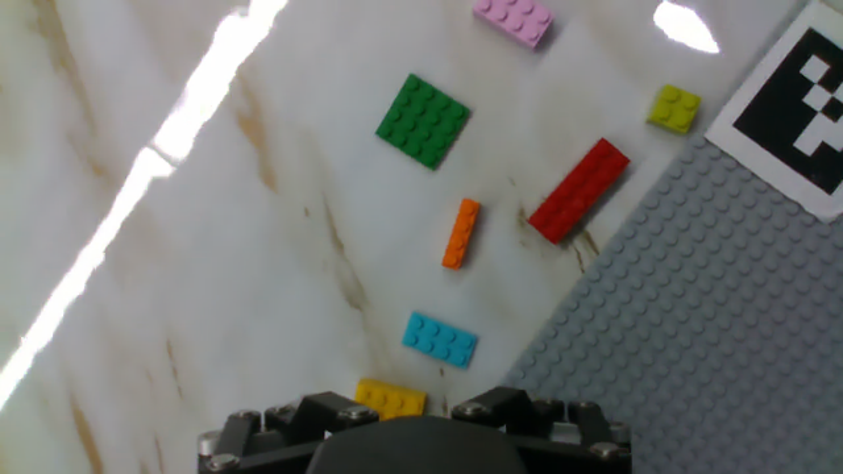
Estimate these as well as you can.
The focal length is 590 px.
- Measure longest side of the red block at [601, 166]. Round it. Don't use digits.
- two inches
- Measure how far the red block at [601, 166] and the yellow Lego brick at [393, 400] are from each other. Round it. Don't use digits.
- five inches
- teleop here, will the red block at [601, 166] fit between the pads at 1.5 inches open? Reply YES or NO.
- YES
